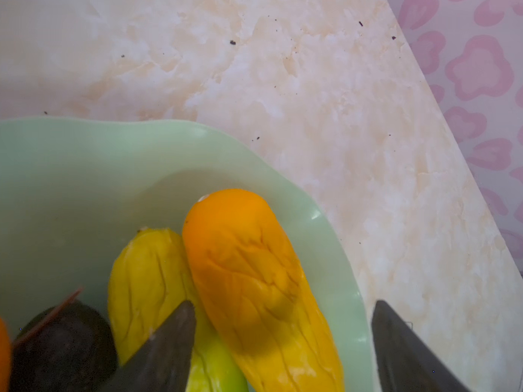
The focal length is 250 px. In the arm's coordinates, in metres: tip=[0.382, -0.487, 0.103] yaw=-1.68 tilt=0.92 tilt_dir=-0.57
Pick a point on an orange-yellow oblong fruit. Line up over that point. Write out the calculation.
Orange-yellow oblong fruit: pixel (259, 303)
Where the gripper would land: (266, 311)
Offset right in the image ≈ -0.003 m
Offset up in the image ≈ 0.004 m
Image right, in the arm's axes = (cos(yaw), sin(yaw)) = (cos(-1.68), sin(-1.68)) = (-0.109, -0.994)
Image up, in the arm's axes = (-sin(yaw), cos(yaw)) = (0.994, -0.109)
Move = offset right × image right + offset up × image up = -0.003 × (-0.109, -0.994) + 0.004 × (0.994, -0.109) = (0.004, 0.003) m
New position = tip + move = (0.382, -0.487) + (0.004, 0.003) = (0.386, -0.484) m
Length of the move = √(0.004² + 0.003²) = 0.005 m
Lined up to begin with (within 0.02 m)? 0.005 < 0.02, so yes
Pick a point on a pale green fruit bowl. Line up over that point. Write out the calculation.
Pale green fruit bowl: pixel (46, 190)
Where the gripper would land: (266, 311)
Offset right in the image ≈ -0.083 m
Offset up in the image ≈ 0.043 m
Image right, in the arm's axes = (cos(yaw), sin(yaw)) = (cos(-1.68), sin(-1.68)) = (-0.109, -0.994)
Image up, in the arm's axes = (-sin(yaw), cos(yaw)) = (0.994, -0.109)
Move = offset right × image right + offset up × image up = -0.083 × (-0.109, -0.994) + 0.043 × (0.994, -0.109) = (0.052, 0.078) m
New position = tip + move = (0.382, -0.487) + (0.052, 0.078) = (0.434, -0.409) m
Length of the move = √(0.052² + 0.078²) = 0.094 m
Lined up to begin with (within 0.02 m)? 0.094 ≥ 0.02, so no
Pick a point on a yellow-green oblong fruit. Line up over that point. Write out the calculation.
Yellow-green oblong fruit: pixel (151, 282)
Where the gripper would land: (266, 311)
Offset right in the image ≈ -0.041 m
Offset up in the image ≈ 0.011 m
Image right, in the arm's axes = (cos(yaw), sin(yaw)) = (cos(-1.68), sin(-1.68)) = (-0.109, -0.994)
Image up, in the arm's axes = (-sin(yaw), cos(yaw)) = (0.994, -0.109)
Move = offset right × image right + offset up × image up = -0.041 × (-0.109, -0.994) + 0.011 × (0.994, -0.109) = (0.015, 0.040) m
New position = tip + move = (0.382, -0.487) + (0.015, 0.040) = (0.397, -0.447) m
Length of the move = √(0.015² + 0.040²) = 0.043 m
Lined up to begin with (within 0.02 m)? 0.043 ≥ 0.02, so no
